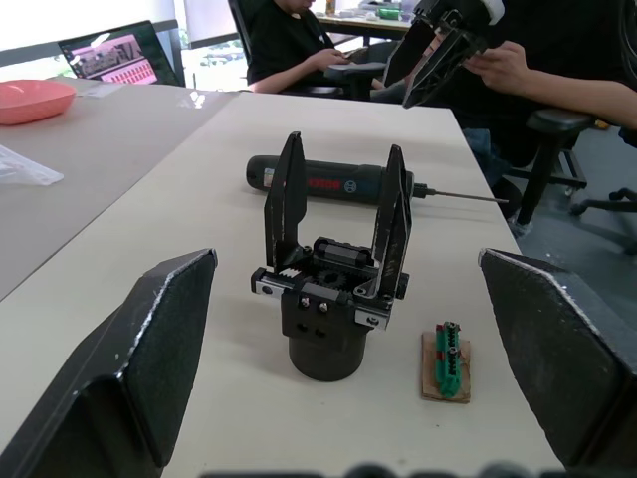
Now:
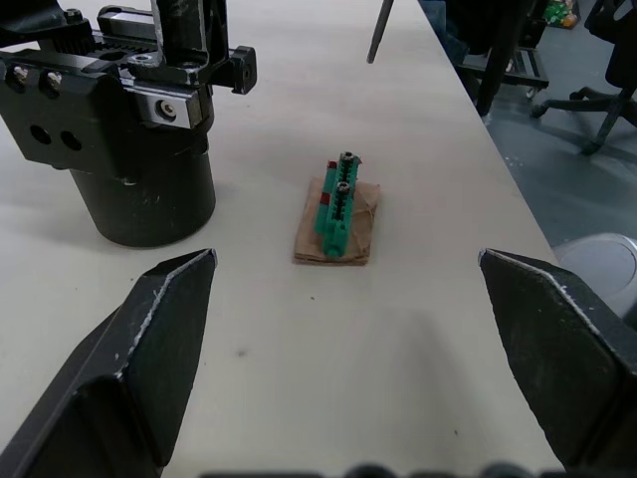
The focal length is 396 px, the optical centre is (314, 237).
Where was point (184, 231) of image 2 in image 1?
[351, 372]
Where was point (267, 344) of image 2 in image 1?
[418, 455]
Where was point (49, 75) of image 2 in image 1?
[321, 305]
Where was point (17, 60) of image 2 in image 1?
[301, 293]
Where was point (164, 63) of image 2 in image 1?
[376, 297]
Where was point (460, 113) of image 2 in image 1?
hidden
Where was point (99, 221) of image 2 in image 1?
[303, 364]
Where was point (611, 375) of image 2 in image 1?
on the gripper
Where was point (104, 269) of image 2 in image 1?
[309, 396]
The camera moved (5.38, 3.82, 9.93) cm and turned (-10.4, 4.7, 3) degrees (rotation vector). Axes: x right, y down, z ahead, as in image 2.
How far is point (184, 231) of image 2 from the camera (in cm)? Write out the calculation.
Match in image 1: (351, 372)
Lens distortion: small
With the camera's turn undone = (351, 372) rotated by (10.4, -4.7, -3) degrees = (322, 294)
Disparity in x = 322 - 184 = 138 px
Pixels from centre = 322 - 314 = 8 px
Depth = (focal length * move right - pixels from centre * move ahead) / disparity = (396 * 5.38 - 8 * 9.93) / 138 = (2130.48 - 79.44) / 138 = 2051.04 / 138 = 14.9 cm
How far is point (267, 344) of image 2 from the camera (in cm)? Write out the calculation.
Match in image 1: (418, 455)
Lens distortion: small
With the camera's turn undone = (418, 455) rotated by (10.4, -4.7, -3) degrees = (386, 362)
Disparity in x = 386 - 267 = 119 px
Pixels from centre = 386 - 314 = 72 px
Depth = (focal length * move right - pixels from centre * move ahead) / disparity = (396 * 5.38 - 72 * 9.93) / 119 = (2130.48 - 714.96) / 119 = 1415.52 / 119 = 11.9 cm
